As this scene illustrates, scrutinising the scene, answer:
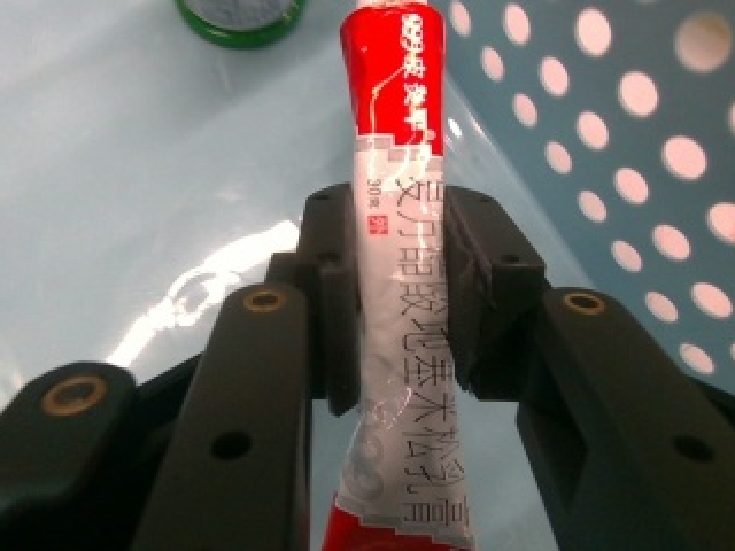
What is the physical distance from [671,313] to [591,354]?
6.7 cm

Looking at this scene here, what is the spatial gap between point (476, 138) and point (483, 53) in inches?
0.99

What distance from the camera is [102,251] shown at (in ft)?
0.449

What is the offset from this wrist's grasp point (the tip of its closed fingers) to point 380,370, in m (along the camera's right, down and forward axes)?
(-0.001, 0.023, -0.014)

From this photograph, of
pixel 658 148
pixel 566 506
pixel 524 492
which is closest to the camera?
pixel 566 506

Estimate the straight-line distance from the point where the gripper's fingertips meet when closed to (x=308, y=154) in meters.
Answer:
0.051

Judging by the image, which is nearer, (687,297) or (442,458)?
(442,458)

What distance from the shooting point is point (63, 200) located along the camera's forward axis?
0.138 m

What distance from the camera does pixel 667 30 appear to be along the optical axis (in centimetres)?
8.4

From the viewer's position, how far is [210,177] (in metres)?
0.141

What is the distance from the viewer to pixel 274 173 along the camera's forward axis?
0.467 ft

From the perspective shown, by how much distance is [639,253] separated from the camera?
119mm

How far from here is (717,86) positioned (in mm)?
82

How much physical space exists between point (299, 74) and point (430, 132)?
7.2cm

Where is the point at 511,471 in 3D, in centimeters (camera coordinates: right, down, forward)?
(3.9, 5.4, 13.6)

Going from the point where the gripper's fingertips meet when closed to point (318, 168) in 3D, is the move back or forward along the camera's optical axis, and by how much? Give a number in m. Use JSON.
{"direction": "forward", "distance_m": 0.036}

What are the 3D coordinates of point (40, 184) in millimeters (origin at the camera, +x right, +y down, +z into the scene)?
(-92, -26, 138)

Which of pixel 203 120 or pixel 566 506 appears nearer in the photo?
pixel 566 506

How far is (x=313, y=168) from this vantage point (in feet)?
0.470

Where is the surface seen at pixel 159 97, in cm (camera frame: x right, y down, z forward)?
(-6.0, -5.2, 14.3)

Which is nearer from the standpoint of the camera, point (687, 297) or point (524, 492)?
point (687, 297)

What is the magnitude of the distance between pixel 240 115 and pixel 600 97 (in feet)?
0.311

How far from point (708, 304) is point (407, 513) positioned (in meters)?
0.079

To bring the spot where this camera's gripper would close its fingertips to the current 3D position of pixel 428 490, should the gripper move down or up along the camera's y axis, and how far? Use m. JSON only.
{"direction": "down", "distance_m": 0.043}

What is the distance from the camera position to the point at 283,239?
0.140 m

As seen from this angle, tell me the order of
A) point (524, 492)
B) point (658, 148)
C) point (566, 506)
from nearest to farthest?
point (566, 506) < point (658, 148) < point (524, 492)
